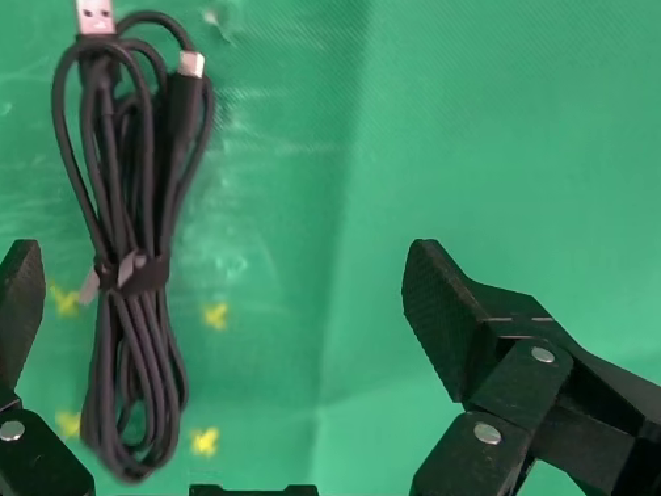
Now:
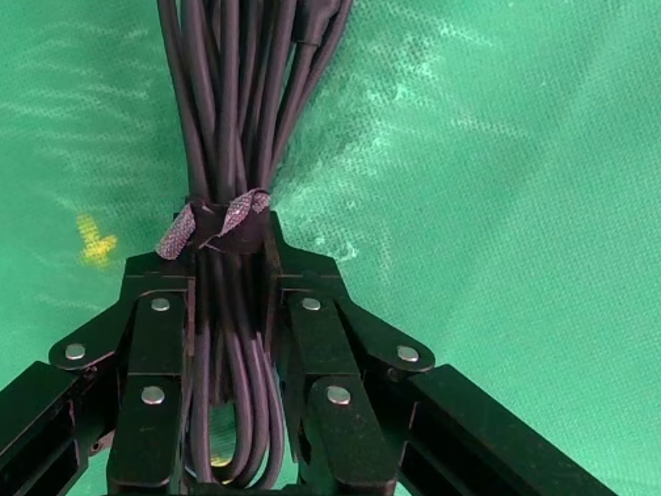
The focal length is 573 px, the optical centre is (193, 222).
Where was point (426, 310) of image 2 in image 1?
[308, 288]
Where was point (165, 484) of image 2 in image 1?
on the gripper
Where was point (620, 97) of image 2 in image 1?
[391, 99]
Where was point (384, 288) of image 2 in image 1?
[272, 281]
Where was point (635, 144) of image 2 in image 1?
[415, 128]
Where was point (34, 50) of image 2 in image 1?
out of view
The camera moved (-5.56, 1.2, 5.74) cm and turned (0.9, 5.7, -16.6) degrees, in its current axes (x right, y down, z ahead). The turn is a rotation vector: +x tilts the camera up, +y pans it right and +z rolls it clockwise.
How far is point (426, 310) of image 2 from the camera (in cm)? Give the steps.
In image 1: (308, 288)
Lens distortion: small
With the camera's turn undone = (308, 288) rotated by (-0.9, -5.7, 16.6) degrees = (226, 318)
Shift in x = 226 − 426 = -200 px
Pixels from centre = 226 − 193 = 33 px
Depth = (focal length × move right − pixels from centre × move ahead) / shift = (573 × (-5.56) − 33 × 5.74) / (-200) = (-3185.88 − 189.42) / (-200) = -3375.3 / (-200) = 16.9 cm
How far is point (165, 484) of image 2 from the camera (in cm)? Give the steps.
In image 1: it moves with the camera, so can't triangulate
Depth ≈ 7.8 cm
